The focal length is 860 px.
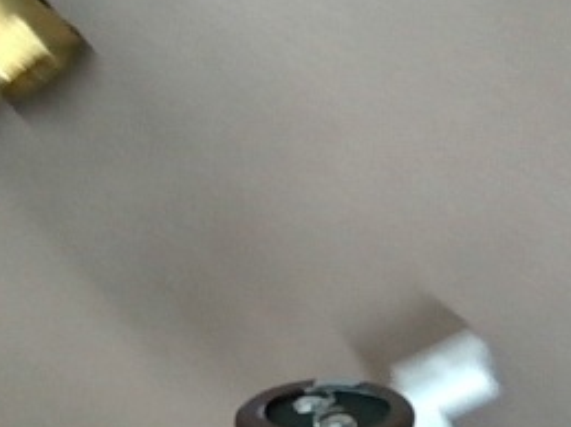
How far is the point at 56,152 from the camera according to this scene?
0.234 metres

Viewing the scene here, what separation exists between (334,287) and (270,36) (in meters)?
0.068

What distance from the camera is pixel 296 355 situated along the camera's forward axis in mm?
236

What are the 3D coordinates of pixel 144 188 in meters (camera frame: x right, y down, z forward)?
(-0.037, -0.006, 0.233)

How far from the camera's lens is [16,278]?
0.241 meters

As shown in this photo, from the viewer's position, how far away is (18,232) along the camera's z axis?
0.784ft

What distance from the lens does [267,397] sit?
0.518 feet

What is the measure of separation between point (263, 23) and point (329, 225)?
0.055 metres

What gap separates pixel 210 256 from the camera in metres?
0.234

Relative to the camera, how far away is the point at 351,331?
233 millimetres

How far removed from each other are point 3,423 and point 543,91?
0.176 m

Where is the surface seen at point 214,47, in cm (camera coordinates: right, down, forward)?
(-1.7, -4.2, 22.4)

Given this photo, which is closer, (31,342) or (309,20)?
(309,20)

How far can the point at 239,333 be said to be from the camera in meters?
0.237

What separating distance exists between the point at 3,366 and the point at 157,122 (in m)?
0.082

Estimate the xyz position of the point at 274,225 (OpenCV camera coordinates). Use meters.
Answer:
(-0.002, 0.003, 0.230)

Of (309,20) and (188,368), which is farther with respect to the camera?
(188,368)

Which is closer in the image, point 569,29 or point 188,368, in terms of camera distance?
point 569,29

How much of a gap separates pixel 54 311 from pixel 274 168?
7.3cm

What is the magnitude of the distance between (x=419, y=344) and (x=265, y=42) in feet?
0.296

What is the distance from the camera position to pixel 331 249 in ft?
0.753
